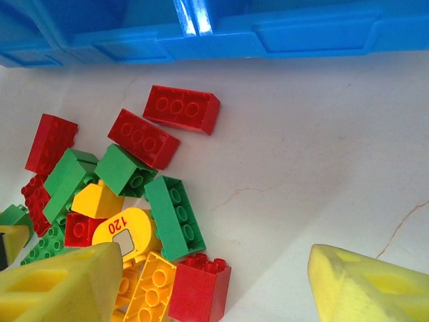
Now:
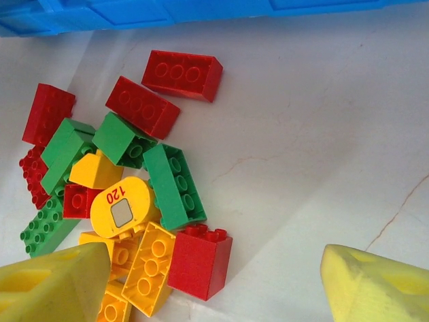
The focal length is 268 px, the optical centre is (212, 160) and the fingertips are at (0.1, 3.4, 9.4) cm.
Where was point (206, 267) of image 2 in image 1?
[205, 297]
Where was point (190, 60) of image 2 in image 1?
[189, 96]
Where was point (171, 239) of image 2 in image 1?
[172, 269]
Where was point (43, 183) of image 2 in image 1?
[45, 211]
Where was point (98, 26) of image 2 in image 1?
[101, 61]
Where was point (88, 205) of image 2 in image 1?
[89, 235]
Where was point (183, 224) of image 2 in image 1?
[183, 255]
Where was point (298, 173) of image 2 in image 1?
[294, 205]
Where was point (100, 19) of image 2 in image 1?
[103, 55]
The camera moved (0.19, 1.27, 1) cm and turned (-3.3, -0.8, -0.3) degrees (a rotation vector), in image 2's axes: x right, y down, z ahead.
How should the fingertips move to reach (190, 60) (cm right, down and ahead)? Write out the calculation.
Match in image 1: (189, 96)
Lens distortion: small
With the camera's turn undone = (189, 96) rotated by (3.3, 0.8, 0.3) degrees = (193, 79)
Disparity in y = 79 - 60 = 19 px
Pixels from centre = 79 - 160 = -81 px
Depth = (focal length * move down - pixels from centre * move ahead) / disparity = (268 * 1.27 - (-81) * 1) / 19 = (340.36 - (-81)) / 19 = 421.36 / 19 = 22.2 cm
Right of the camera = (x - centre x) * depth / focal length = (190 - 212) * 22.2 / 268 = -1.8 cm
Down from the camera = (y - centre y) * depth / focal length = (60 - 160) * 22.2 / 268 = -8.3 cm
Offset = (right, down, depth) - fingertips = (-1.8, -8.3, 22.2) - (0.1, 3.4, 9.4) = (-1.9, -11.7, 12.8) cm
Is that point where the fingertips would close? no
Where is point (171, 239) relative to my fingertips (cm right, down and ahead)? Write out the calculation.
Match in image 1: (172, 269)
Lens distortion: small
With the camera's turn undone = (172, 269) rotated by (3.3, 0.8, 0.3) degrees = (176, 251)
Disparity in y = 251 - 239 = 12 px
Pixels from centre = 251 - 160 = 91 px
Depth = (focal length * move down - pixels from centre * move ahead) / disparity = (268 * 1.27 - 91 * 1) / 12 = (340.36 - 91) / 12 = 249.36 / 12 = 20.8 cm
Right of the camera = (x - centre x) * depth / focal length = (171 - 212) * 20.8 / 268 = -3.2 cm
Down from the camera = (y - centre y) * depth / focal length = (239 - 160) * 20.8 / 268 = 6.1 cm
Offset = (right, down, depth) - fingertips = (-3.2, 6.1, 20.8) - (0.1, 3.4, 9.4) = (-3.3, 2.7, 11.4) cm
Is that point where the fingertips would close? no
